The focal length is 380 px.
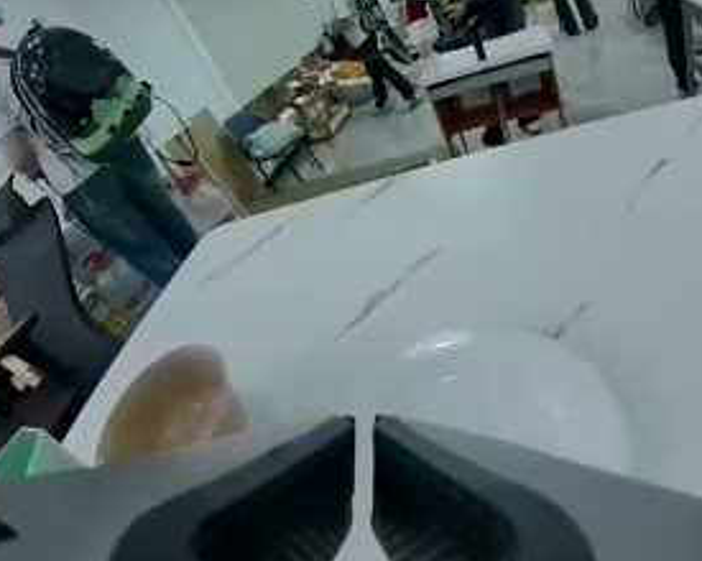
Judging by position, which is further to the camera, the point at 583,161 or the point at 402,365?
the point at 583,161

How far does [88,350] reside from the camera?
1147 millimetres

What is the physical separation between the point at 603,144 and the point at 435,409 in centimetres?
28.1

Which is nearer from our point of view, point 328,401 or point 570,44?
point 328,401

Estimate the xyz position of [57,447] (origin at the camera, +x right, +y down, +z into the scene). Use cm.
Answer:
(-18.8, 11.2, 21.1)

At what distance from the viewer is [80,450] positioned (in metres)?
0.339

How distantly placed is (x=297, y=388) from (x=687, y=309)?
10.01 inches

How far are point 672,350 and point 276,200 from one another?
3.167m

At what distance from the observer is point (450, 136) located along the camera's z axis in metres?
1.806

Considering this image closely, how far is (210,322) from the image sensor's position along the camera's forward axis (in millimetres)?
393

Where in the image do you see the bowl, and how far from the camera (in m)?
[169, 404], 0.288 m

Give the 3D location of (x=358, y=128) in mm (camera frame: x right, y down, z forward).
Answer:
(72, -1585, 3811)

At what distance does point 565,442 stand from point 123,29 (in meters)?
3.531

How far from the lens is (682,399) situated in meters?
0.148

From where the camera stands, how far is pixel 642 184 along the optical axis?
244 millimetres

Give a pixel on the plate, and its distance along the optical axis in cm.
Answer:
(514,393), 19.8 cm

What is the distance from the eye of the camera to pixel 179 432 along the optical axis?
285 millimetres

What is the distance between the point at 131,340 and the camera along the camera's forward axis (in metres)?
0.445

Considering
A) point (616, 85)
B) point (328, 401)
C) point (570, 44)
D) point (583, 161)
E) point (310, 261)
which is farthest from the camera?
point (570, 44)
